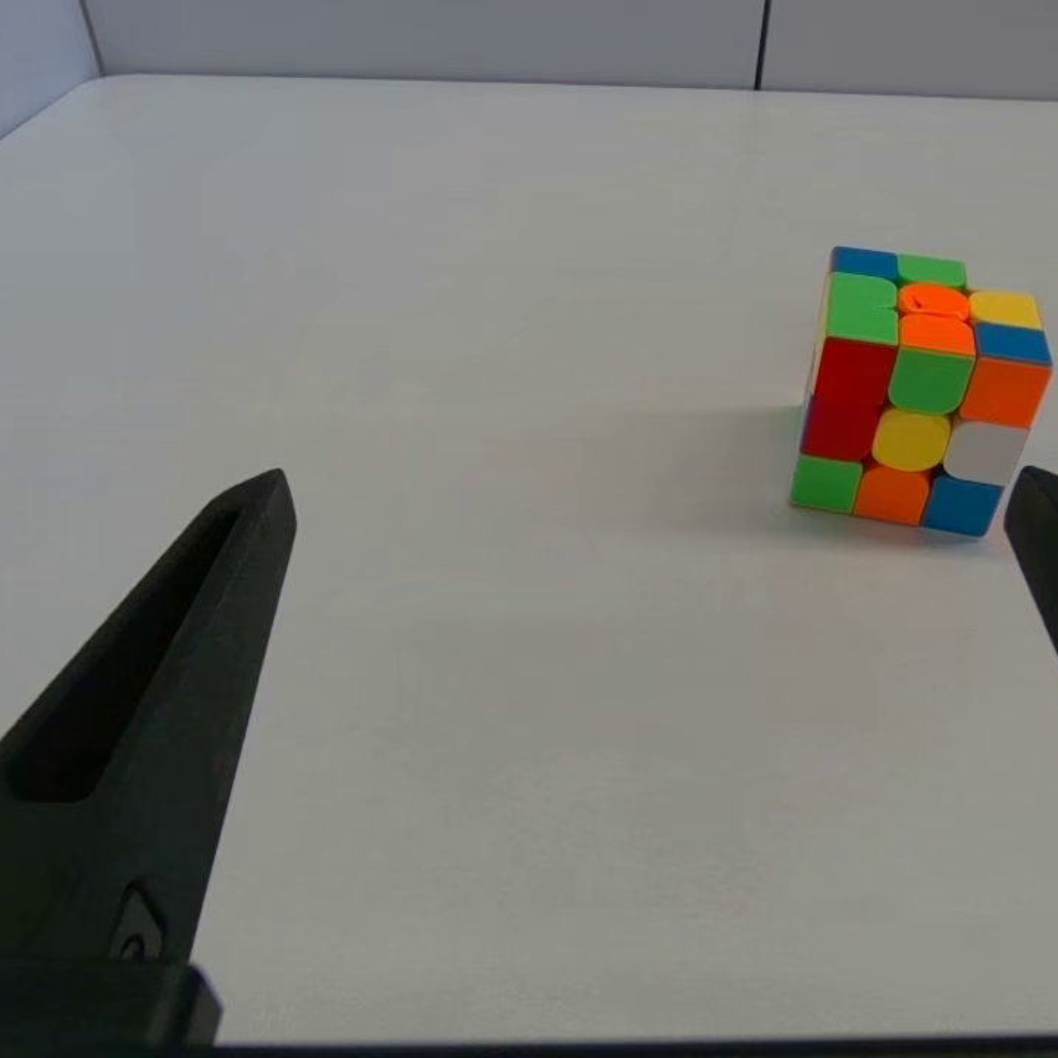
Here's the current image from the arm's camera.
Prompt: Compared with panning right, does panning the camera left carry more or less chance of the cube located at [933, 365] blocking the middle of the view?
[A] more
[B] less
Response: [B] less

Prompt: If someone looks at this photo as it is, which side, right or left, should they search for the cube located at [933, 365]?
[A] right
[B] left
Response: [A] right

